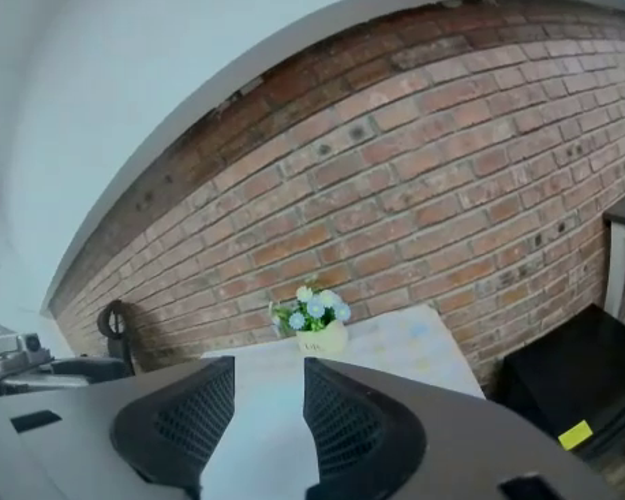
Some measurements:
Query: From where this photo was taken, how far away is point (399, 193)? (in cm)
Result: 46.6
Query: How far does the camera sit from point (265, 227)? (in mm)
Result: 531
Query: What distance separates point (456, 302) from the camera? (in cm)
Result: 50.1
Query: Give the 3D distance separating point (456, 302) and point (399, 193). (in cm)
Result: 32.3
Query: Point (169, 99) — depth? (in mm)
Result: 337
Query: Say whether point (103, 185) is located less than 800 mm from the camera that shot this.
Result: Yes.
